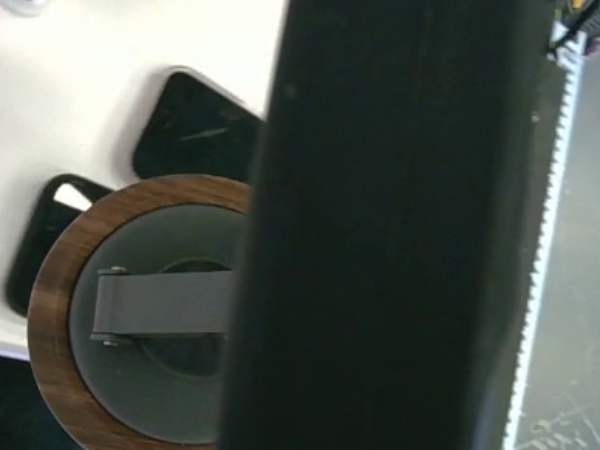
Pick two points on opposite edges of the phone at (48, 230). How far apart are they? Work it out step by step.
True size ~ 6.8 cm
Endpoints: (5, 293), (84, 179)
Apparent size = sqrt((84 - 5)**2 + (293 - 179)**2) = 139 px
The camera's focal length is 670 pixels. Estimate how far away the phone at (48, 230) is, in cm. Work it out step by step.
Depth = focal length * true size / apparent size = 670 * 6.8 / 139 = 32.8 cm
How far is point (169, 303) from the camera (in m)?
0.17
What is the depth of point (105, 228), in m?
0.20
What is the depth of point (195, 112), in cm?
37.2
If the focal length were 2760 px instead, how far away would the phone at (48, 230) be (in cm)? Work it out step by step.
Depth = focal length * true size / apparent size = 2760 * 6.8 / 139 = 135.0 cm
